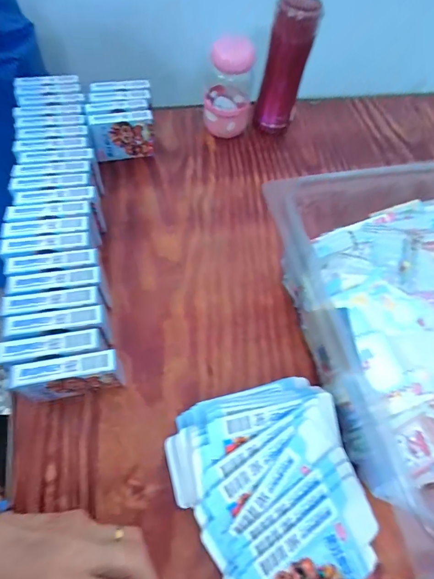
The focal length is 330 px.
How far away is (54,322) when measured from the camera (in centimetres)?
32.9

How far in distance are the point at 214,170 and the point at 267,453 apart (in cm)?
41.9

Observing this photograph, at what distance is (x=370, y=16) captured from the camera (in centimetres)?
82.4

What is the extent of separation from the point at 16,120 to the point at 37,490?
0.47m

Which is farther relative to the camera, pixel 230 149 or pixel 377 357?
pixel 230 149

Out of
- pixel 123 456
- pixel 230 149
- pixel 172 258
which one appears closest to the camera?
pixel 123 456

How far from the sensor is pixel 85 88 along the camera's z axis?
51.4 cm

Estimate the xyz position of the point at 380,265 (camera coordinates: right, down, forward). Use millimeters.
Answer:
(180, -26, 370)

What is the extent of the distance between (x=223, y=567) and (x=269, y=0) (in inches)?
32.88

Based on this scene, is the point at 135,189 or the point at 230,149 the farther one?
the point at 230,149

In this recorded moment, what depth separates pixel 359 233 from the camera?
1.271 ft

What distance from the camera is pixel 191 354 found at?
0.40 metres

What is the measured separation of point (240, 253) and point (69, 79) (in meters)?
0.39

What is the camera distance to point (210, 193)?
525mm

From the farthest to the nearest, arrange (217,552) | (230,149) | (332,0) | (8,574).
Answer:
(332,0) → (230,149) → (217,552) → (8,574)

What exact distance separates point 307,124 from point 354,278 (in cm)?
36.5

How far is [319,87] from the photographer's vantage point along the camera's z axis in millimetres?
952

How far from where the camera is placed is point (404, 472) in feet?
1.03

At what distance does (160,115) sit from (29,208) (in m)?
0.31

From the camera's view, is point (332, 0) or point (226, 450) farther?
point (332, 0)

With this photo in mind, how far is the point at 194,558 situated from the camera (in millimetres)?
299

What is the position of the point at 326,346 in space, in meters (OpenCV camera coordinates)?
(0.114, 0.059, 0.351)

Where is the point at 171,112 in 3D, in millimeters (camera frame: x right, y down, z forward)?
(-81, -318, 601)
